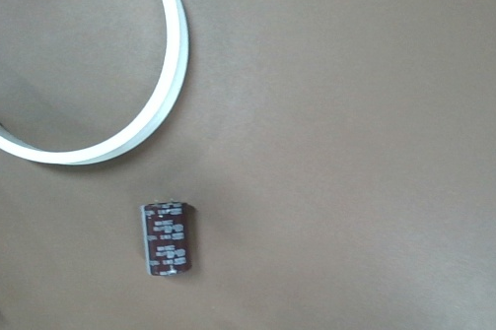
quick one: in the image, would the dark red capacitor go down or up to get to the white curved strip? Up.
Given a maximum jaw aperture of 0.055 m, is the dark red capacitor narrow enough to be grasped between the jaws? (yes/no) Yes.
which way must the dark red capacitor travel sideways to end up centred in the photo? Right.
